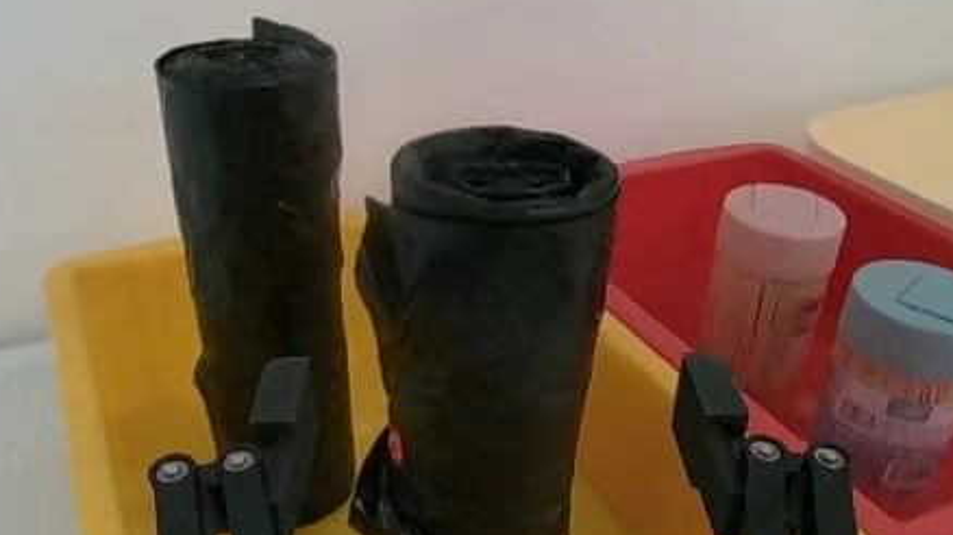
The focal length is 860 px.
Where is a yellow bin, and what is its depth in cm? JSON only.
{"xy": [98, 436], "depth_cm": 23.7}
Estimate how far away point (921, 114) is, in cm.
52.9
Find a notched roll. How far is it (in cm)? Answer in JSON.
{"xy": [253, 216], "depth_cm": 23.1}
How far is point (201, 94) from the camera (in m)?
0.214
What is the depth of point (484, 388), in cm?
17.7
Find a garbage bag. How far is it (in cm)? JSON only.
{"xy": [488, 281], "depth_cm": 16.2}
